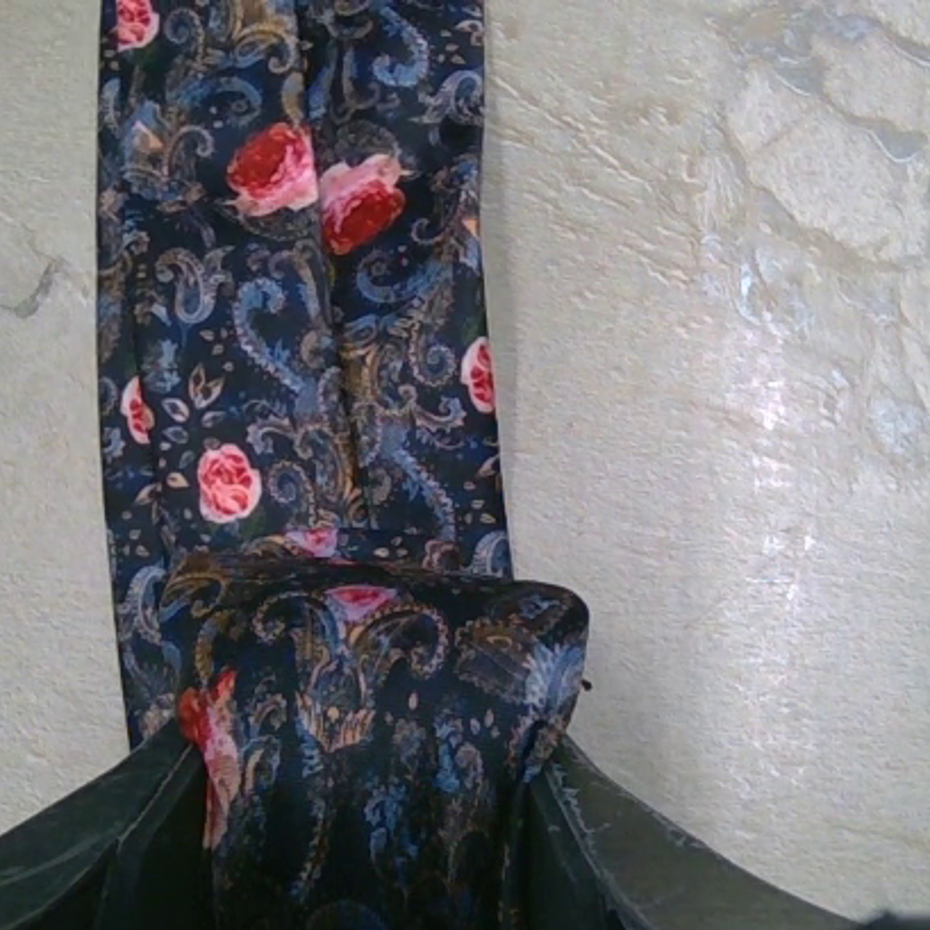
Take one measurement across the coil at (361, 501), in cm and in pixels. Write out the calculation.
Real size: about 6.6 cm
Endpoints: (108, 520), (501, 491)
Size in pixels = sqrt((501 - 108)^2 + (520 - 491)^2) = 394 px
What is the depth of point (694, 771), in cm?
15.9
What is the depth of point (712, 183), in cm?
17.9
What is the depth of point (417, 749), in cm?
11.0
